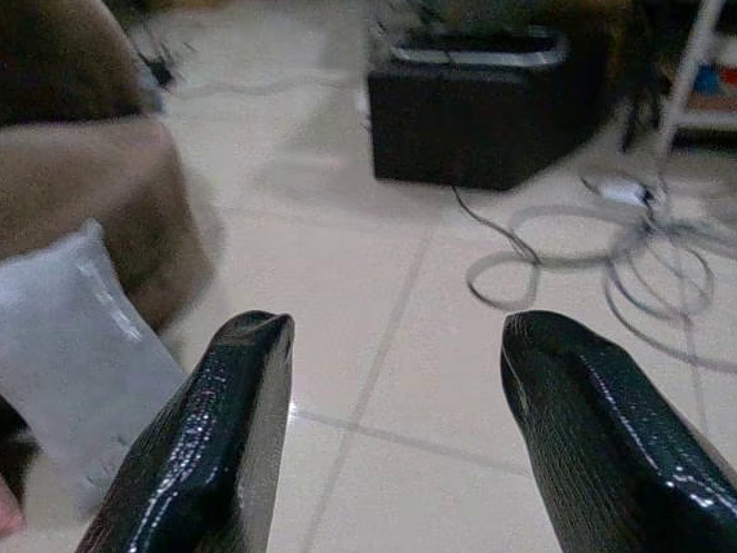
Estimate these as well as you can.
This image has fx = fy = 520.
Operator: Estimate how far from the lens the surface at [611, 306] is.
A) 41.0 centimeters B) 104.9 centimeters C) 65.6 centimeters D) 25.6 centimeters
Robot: B)
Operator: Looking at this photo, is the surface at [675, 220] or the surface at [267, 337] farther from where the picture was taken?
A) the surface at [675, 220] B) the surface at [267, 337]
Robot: A)
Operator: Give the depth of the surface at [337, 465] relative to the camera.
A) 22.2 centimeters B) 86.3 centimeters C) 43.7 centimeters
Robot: B)
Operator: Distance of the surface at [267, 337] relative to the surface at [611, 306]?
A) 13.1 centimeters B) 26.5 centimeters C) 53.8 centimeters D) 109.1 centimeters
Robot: D)
